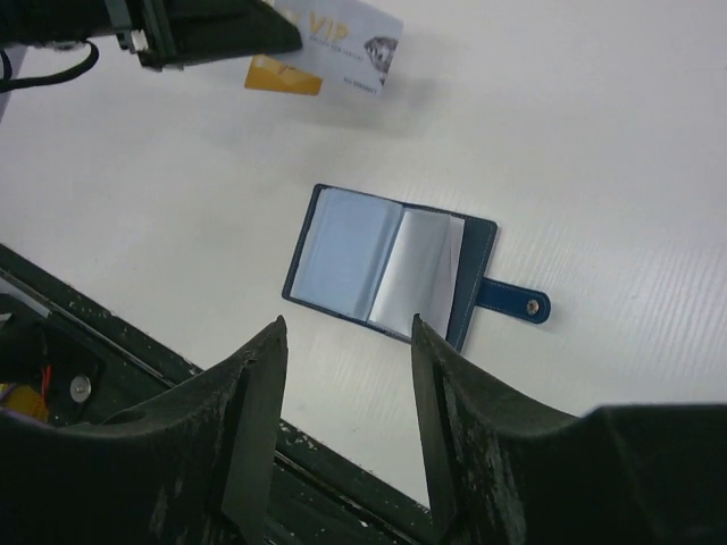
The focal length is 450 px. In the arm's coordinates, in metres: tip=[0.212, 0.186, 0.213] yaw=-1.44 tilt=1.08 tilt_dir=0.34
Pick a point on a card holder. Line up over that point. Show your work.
Card holder: at (365, 243)
Going straight down, the gripper lands at: (457, 342)
Gap right in the image ~ -0.067 m
Gap up in the image ~ 0.079 m
Image right, in the arm's axes = (cos(yaw), sin(yaw)) = (cos(-1.44), sin(-1.44)) = (0.130, -0.991)
Image up, in the arm's axes = (-sin(yaw), cos(yaw)) = (0.991, 0.130)
Move = gap right * image right + gap up * image up = -0.067 * (0.130, -0.991) + 0.079 * (0.991, 0.130) = (0.070, 0.077) m
Target = tip + move = (0.212, 0.186) + (0.070, 0.077) = (0.282, 0.263) m
Distance to move = sqrt(0.070**2 + 0.077**2) = 0.104 m
Lined up already (within 0.02 m)? 0.104 >= 0.02, so no
